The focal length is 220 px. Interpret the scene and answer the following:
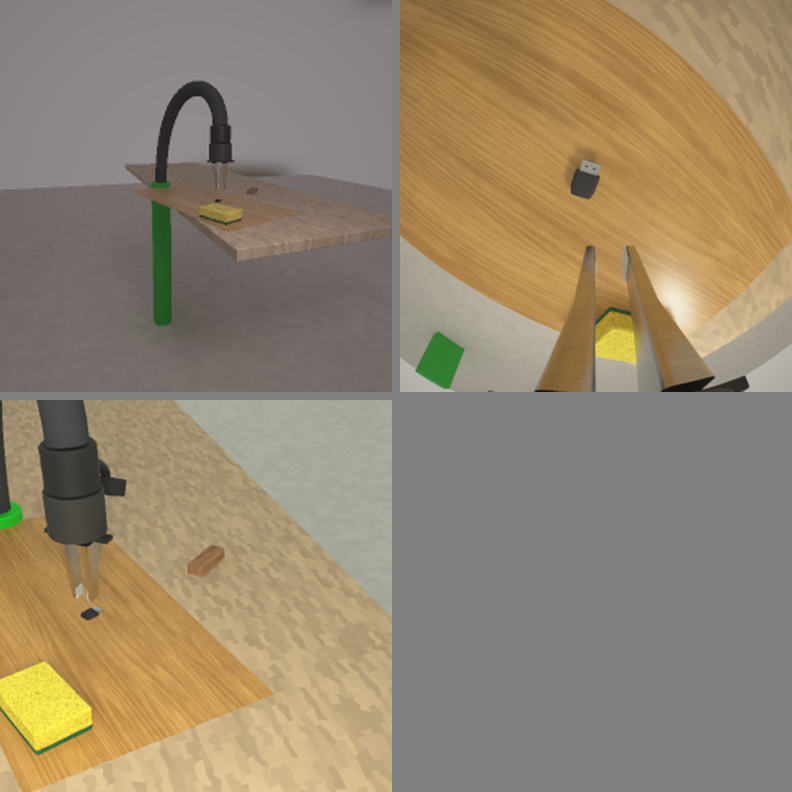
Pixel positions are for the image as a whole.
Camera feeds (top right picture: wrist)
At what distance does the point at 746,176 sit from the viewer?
17.7cm

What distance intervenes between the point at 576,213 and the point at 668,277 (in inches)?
4.86

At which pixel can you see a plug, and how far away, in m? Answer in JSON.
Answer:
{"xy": [585, 180], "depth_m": 0.165}

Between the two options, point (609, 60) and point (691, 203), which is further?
point (691, 203)

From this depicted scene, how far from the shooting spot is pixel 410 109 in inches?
5.50

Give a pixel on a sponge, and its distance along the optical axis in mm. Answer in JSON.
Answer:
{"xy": [615, 335], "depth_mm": 205}

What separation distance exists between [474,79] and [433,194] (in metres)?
0.114

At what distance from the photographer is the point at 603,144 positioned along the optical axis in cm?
16.3

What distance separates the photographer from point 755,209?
19.1cm

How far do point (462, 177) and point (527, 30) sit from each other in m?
0.134

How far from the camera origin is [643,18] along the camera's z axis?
127 millimetres

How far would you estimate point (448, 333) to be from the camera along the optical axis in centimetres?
134.8

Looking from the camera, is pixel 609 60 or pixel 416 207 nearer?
pixel 609 60

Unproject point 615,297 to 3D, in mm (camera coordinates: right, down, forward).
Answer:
(22, 110, 222)

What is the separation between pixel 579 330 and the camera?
68mm

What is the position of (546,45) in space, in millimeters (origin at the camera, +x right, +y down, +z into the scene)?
(-36, -112, 133)

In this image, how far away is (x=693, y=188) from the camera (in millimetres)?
179

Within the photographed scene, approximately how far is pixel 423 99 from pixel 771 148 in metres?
0.332

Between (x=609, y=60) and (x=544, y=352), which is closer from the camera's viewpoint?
(x=609, y=60)
